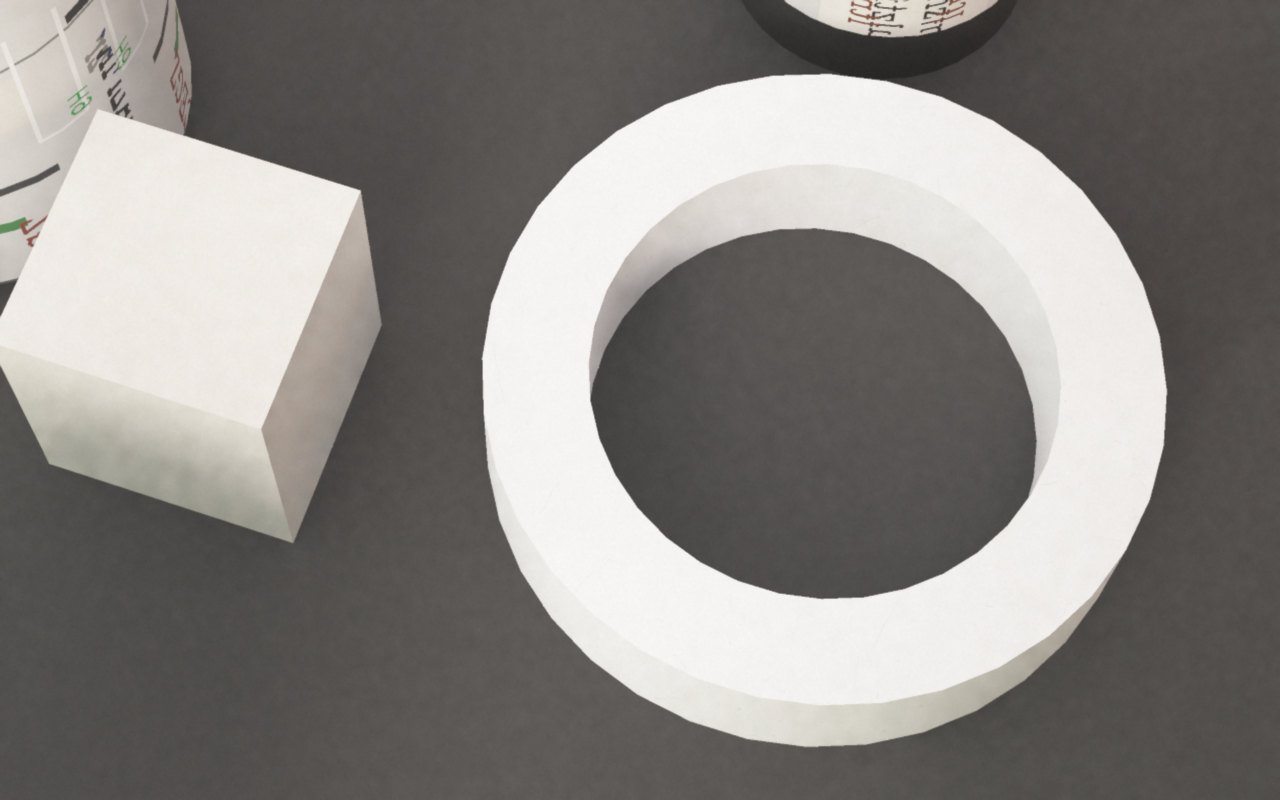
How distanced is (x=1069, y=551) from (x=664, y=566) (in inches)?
2.50

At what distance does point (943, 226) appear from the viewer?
1.475ft

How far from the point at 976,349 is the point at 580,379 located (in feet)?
0.242

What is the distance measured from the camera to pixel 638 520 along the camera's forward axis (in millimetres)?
418

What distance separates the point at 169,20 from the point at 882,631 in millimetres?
154

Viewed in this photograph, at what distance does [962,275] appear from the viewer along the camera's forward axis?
0.459 metres

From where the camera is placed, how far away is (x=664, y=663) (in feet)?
1.346

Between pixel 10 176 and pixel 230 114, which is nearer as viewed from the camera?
pixel 10 176

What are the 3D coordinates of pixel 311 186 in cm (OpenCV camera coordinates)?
(-5.0, -3.3, 41.0)

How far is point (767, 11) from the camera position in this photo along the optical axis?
0.474m

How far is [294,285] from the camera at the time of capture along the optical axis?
15.89 inches

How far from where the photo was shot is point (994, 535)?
0.444 meters

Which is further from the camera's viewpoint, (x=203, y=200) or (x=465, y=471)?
(x=465, y=471)

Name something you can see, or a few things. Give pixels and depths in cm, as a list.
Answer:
- block (193, 324): 40.1 cm

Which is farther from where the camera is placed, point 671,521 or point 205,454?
point 671,521

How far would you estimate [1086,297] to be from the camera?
43.5 centimetres

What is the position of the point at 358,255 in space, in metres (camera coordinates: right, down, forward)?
(-0.045, -0.023, 0.422)

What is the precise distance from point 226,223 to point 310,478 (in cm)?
5.1
